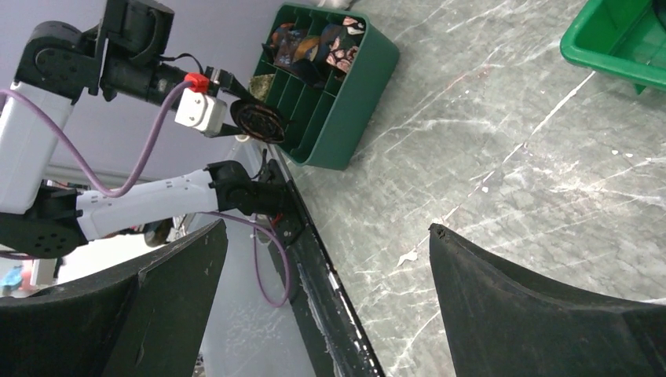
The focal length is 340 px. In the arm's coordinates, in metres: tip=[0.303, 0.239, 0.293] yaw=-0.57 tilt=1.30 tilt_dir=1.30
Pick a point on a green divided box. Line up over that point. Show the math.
Green divided box: pixel (348, 98)
Where the gripper would land: (543, 263)
Offset right in the image ≈ -0.197 m
Offset up in the image ≈ 0.242 m
Image right, in the arm's axes = (cos(yaw), sin(yaw)) = (cos(-0.57), sin(-0.57)) = (0.842, -0.540)
Image up, in the arm's axes = (-sin(yaw), cos(yaw)) = (0.540, 0.842)
Move = offset right × image right + offset up × image up = -0.197 × (0.842, -0.540) + 0.242 × (0.540, 0.842) = (-0.035, 0.310) m
New position = tip + move = (0.303, 0.239) + (-0.035, 0.310) = (0.268, 0.549) m
Distance to move = √((-0.035)² + 0.310²) = 0.312 m
Lined up to begin with (within 0.02 m)? 0.312 ≥ 0.02, so no
